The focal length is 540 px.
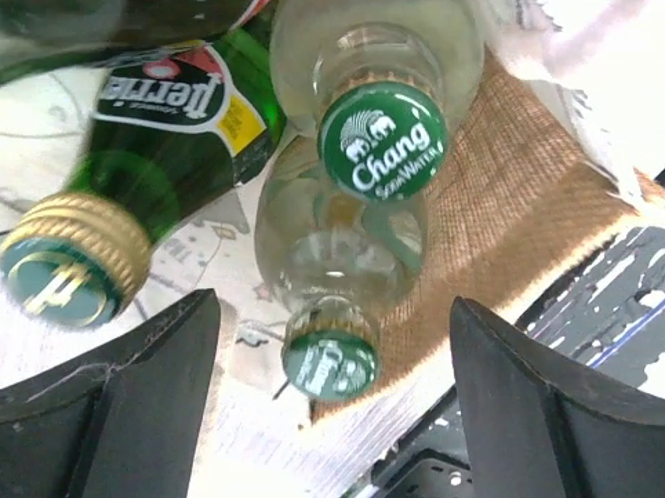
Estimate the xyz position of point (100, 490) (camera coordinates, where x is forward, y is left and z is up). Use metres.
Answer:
(0.076, 0.033, -0.034)

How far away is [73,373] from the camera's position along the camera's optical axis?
0.088m

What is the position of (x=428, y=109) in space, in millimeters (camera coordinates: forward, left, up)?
(104, -19, 27)

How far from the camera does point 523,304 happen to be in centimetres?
14.7

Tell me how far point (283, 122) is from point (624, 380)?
12.83 inches

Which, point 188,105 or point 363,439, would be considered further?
point 363,439

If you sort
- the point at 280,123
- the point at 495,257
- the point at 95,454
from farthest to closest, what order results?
the point at 280,123 → the point at 495,257 → the point at 95,454

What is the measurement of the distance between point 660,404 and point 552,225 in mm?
80

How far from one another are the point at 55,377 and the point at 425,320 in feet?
0.379

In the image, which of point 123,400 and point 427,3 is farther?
point 427,3

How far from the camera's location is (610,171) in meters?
0.132

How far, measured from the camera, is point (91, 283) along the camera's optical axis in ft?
0.355

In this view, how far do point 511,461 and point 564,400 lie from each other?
2.5 centimetres

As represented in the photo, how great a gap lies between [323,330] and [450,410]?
301 mm

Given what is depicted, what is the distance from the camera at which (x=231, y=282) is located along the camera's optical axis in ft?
0.637

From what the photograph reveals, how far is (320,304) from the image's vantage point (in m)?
0.154

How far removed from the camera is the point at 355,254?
166mm

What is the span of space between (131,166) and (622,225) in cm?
12.3

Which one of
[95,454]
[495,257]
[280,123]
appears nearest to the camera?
[95,454]

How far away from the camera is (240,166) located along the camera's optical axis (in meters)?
0.166

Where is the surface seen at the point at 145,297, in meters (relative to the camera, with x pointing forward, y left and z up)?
(0.177, 0.061, -0.016)

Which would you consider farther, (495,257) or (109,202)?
(495,257)

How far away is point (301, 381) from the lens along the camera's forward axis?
0.494 feet
